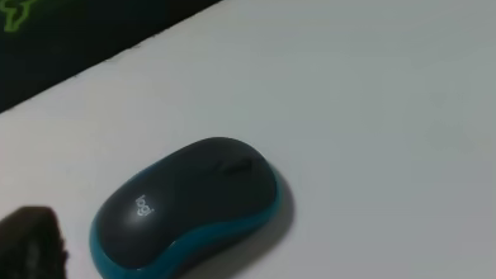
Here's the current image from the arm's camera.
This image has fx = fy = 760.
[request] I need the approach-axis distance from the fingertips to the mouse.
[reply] Approximately 21.6cm.
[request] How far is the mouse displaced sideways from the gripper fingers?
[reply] Left by 7.1cm.
